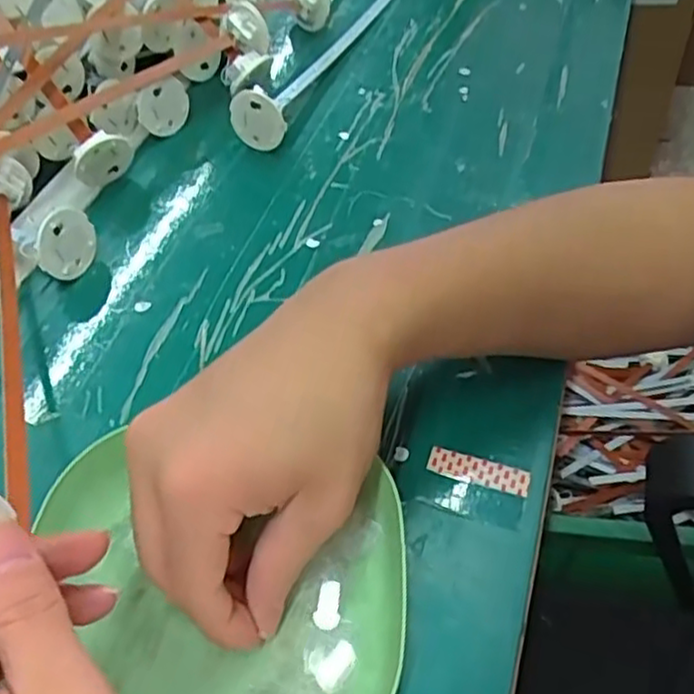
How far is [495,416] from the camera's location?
0.333 metres

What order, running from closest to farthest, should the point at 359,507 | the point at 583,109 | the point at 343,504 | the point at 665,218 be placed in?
the point at 343,504 → the point at 359,507 → the point at 665,218 → the point at 583,109

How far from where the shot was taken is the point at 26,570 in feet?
0.645

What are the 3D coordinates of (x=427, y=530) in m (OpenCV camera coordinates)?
(0.034, 0.078, 0.300)

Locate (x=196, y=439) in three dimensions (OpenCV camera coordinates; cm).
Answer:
(-4.9, 3.0, 23.3)

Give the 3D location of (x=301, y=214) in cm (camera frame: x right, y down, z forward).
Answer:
(-2.7, -7.8, 42.1)

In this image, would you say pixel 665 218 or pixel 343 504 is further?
pixel 665 218

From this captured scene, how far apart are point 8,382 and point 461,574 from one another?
0.701 ft

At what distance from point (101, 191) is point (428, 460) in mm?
271

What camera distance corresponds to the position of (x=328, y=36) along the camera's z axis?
0.555 m

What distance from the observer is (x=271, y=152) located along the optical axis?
45.9 centimetres

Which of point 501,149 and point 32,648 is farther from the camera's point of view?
point 501,149

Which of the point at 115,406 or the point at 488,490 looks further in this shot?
the point at 115,406

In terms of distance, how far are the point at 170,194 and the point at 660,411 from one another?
679 millimetres

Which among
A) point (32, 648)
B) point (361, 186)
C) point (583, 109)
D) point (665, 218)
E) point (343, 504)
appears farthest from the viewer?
point (583, 109)

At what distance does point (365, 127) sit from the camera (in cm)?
47.3

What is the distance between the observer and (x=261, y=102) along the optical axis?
1.438 ft

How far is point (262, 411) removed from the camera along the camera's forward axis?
9.22 inches

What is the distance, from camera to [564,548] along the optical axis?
0.685 meters

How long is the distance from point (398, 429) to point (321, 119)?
251 mm

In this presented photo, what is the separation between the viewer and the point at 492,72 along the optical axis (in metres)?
0.513

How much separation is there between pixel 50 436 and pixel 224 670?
0.487 feet

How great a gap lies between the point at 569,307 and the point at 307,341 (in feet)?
0.401
